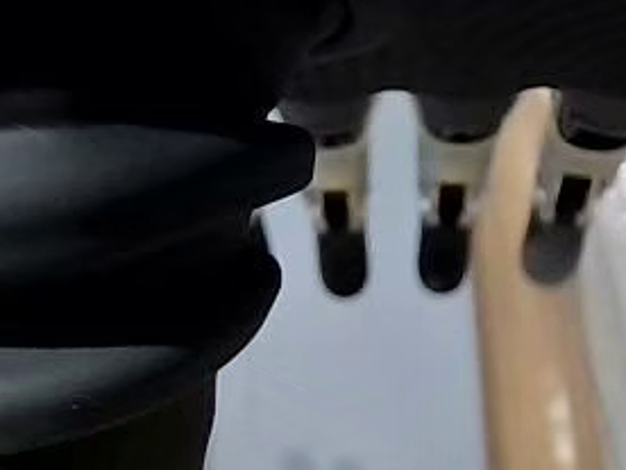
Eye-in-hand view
Estimate how far from the lens point (330, 173) is.
a) 11.6 inches
b) 6.0 inches
c) 22.3 inches
b)
between point (62, 191) and point (470, 139) which is further from camera
a) point (62, 191)
b) point (470, 139)
b)
In terms of distance from the camera, by what margin does point (615, 409) exceed point (425, 7)?
a) 38.3 inches
b) 19.9 inches
c) 10.3 inches
b)
Estimate the distance between the camera and point (291, 160).
a) 2.7 inches
b) 1.8 inches
c) 1.3 inches
d) 3.8 inches
a)
Point (162, 455) is how far from the camera?
a) 2.6 inches
b) 1.7 inches
a)
